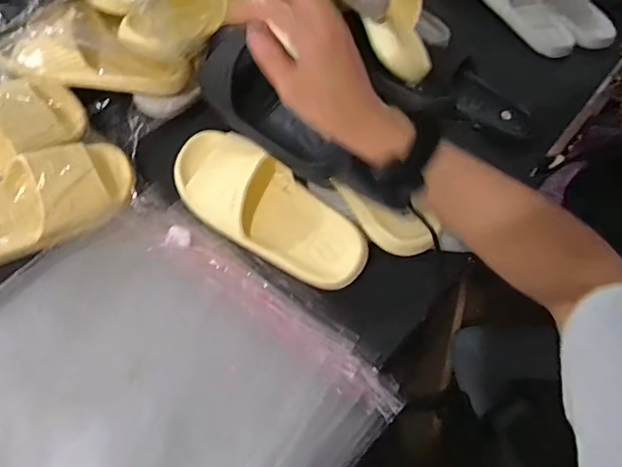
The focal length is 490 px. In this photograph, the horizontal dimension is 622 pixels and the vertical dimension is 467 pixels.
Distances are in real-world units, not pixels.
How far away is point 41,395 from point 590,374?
1.442ft

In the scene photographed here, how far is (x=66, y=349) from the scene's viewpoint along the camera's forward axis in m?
0.457

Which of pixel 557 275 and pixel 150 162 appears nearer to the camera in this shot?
pixel 557 275

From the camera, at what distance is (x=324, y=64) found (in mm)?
345

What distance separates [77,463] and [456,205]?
383mm

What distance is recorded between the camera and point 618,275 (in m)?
0.361

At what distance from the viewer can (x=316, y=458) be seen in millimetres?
460

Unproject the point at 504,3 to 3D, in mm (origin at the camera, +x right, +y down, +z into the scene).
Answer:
(356, -428, 923)

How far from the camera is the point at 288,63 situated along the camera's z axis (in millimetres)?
353

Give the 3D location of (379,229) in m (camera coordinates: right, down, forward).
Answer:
(0.072, -0.005, 0.532)

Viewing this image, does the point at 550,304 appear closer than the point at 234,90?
Yes

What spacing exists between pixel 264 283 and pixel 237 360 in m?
0.089

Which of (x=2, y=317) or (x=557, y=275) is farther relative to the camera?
(x=2, y=317)

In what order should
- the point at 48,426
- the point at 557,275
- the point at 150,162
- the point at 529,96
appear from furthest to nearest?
the point at 529,96, the point at 150,162, the point at 48,426, the point at 557,275

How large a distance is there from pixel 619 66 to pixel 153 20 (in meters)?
0.707

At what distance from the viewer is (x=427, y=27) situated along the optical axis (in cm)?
87.8

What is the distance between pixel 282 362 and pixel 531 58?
0.744m

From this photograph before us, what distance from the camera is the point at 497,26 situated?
943 millimetres

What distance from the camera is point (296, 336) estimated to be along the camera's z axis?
49.9 cm

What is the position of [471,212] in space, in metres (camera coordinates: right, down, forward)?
(0.120, -0.016, 0.383)

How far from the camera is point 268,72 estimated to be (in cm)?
35.9

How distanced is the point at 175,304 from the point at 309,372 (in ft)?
0.503

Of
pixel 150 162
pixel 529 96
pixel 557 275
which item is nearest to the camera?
pixel 557 275
